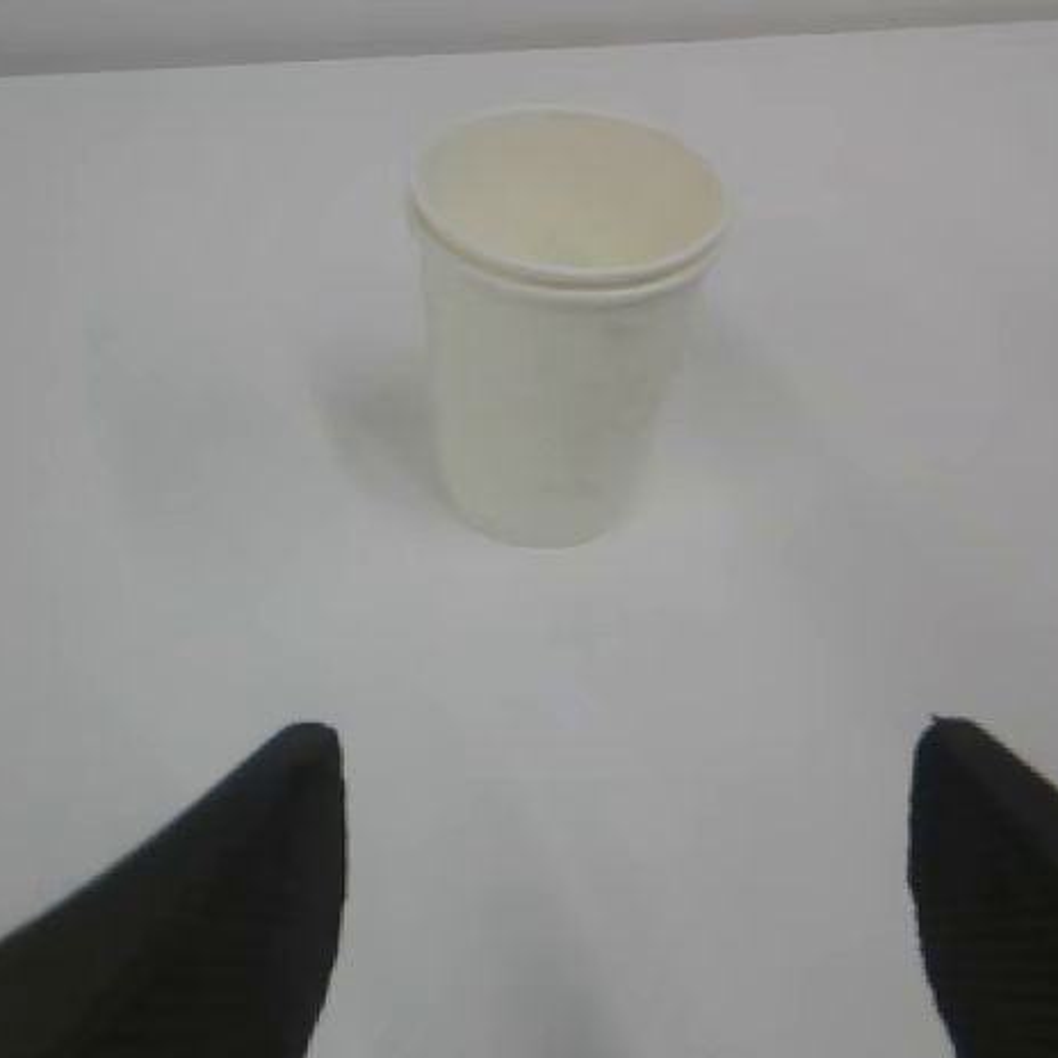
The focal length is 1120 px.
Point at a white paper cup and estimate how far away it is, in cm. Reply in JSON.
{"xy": [568, 226], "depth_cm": 25.7}
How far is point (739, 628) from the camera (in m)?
0.27
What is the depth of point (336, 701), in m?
0.24
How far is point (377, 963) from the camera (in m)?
0.20
